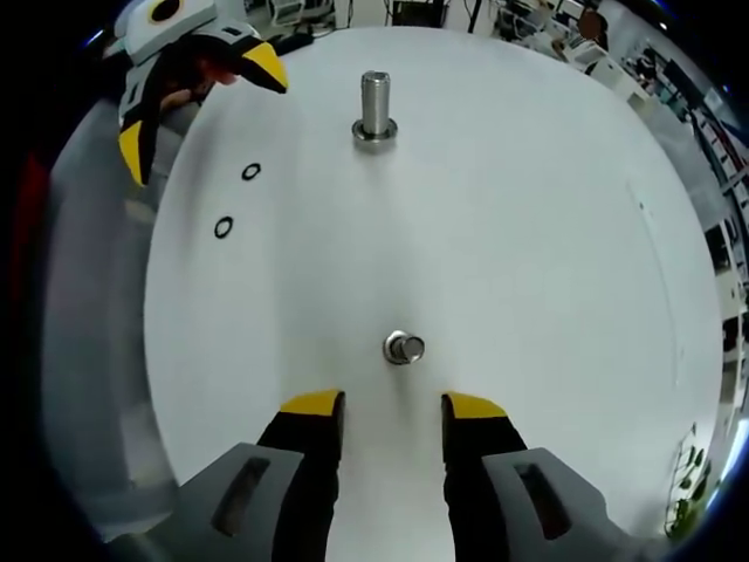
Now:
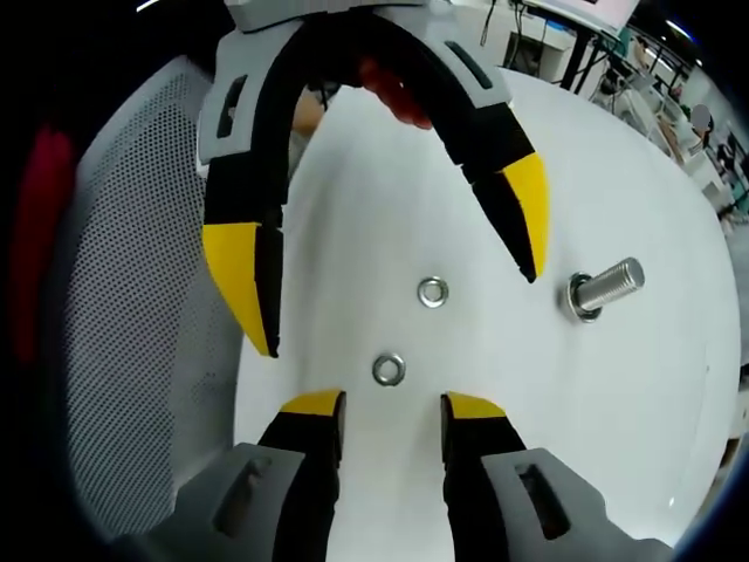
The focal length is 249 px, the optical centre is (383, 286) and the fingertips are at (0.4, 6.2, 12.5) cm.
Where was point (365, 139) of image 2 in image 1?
[230, 107]
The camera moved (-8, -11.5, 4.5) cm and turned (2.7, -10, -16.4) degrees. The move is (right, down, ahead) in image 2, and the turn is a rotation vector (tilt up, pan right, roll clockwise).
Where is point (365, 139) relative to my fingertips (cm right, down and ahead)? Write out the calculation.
Match in image 1: (230, 107)
Lens distortion: too large to triangulate
Depth: about 20.1 cm
Right of the camera: about -1.7 cm
Down from the camera: about -13.5 cm
From the fingertips = (right, down, depth) - fingertips = (-1.7, -13.5, 20.1) - (0.4, 6.2, 12.5) = (-2.1, -19.7, 7.6) cm
Between the fingers? no
